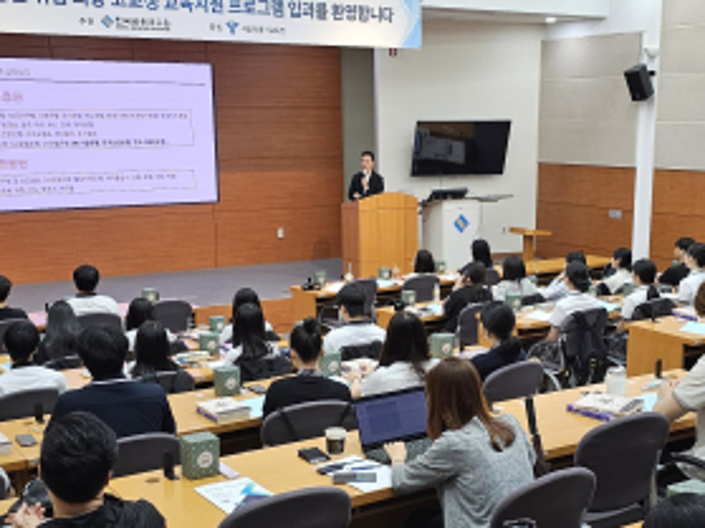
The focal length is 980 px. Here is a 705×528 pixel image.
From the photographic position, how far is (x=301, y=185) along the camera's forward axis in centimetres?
1377

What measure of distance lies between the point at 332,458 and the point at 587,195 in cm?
1079

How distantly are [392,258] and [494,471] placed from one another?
8986 mm

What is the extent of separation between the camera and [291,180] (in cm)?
1368

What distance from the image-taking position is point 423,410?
402 cm

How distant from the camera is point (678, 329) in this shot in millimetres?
6582

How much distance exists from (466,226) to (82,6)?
229 inches

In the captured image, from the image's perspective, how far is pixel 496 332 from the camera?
17.7 feet

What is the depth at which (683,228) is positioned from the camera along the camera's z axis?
12.5 meters

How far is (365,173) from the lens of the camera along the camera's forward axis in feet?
41.3

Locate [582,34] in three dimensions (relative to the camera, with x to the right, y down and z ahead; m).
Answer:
(3.27, -3.23, 13.97)

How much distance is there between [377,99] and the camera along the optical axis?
13532 mm

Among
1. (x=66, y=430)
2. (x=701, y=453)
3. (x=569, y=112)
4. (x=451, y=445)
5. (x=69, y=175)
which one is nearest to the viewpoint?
(x=66, y=430)

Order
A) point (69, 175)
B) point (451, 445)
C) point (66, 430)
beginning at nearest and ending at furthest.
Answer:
1. point (66, 430)
2. point (451, 445)
3. point (69, 175)

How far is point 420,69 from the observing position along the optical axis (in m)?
13.8

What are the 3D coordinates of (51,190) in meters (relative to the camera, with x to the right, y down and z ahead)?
(-3.54, -0.84, 12.06)

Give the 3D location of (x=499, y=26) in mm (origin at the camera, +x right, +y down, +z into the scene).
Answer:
(2163, -3439, 14511)

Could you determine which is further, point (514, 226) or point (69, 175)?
point (514, 226)

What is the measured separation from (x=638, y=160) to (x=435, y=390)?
10.6m

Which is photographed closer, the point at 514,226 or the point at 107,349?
the point at 107,349

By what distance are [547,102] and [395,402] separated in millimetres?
11483

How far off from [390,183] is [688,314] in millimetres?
7006

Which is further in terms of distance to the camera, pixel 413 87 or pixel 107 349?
pixel 413 87
